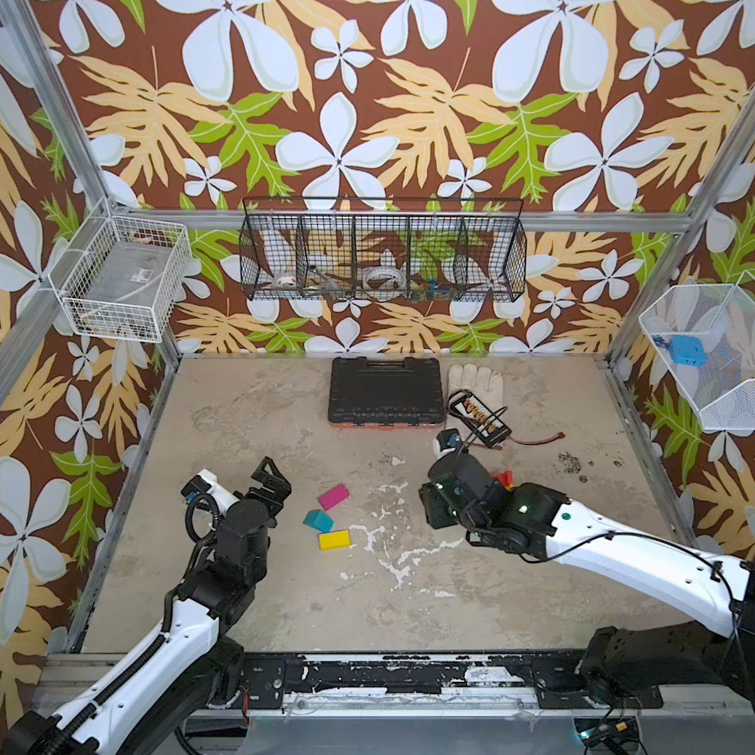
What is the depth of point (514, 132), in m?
0.832
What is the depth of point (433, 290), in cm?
97.1
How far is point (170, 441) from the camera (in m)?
1.078
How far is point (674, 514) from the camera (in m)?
0.987
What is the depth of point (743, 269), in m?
0.825
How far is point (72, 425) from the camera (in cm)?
84.9
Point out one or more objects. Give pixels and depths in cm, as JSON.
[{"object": "yellow rectangular wood block", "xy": [327, 540], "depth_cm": 90.7}, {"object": "teal wood block", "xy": [318, 520], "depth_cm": 91.4}, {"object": "magenta wood block", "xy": [339, 494], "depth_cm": 97.0}, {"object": "red black power cable", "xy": [560, 434], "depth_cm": 107.0}, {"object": "black base mounting rail", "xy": [260, 682], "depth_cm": 75.5}, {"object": "blue plastic object", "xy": [690, 352], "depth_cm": 87.3}]
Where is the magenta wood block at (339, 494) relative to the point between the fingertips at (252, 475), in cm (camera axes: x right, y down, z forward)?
14.6, 6.4, 14.3
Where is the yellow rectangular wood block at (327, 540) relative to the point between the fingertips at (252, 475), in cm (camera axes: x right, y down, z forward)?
12.7, 14.2, 8.1
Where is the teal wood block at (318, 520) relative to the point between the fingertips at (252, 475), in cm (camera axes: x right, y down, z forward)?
10.9, 10.3, 8.8
